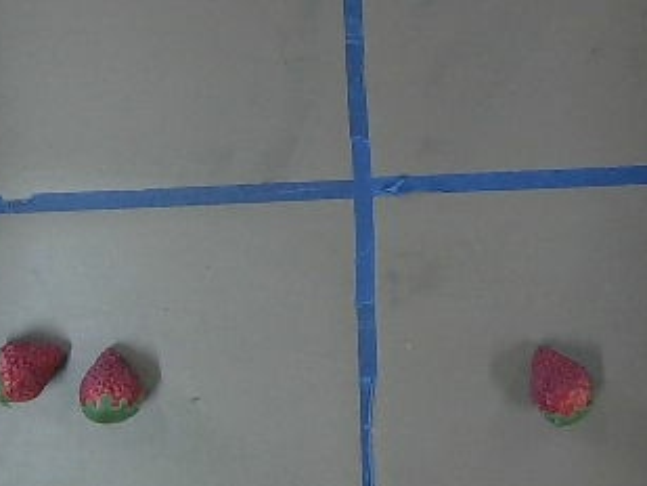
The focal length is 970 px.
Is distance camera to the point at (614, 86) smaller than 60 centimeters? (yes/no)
yes
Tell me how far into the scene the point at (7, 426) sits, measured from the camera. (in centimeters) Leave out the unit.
52.7
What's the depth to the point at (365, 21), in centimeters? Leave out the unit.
49.9
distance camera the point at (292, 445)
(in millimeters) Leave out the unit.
530
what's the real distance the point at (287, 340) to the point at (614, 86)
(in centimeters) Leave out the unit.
21.7
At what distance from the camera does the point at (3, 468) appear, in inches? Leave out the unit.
20.9
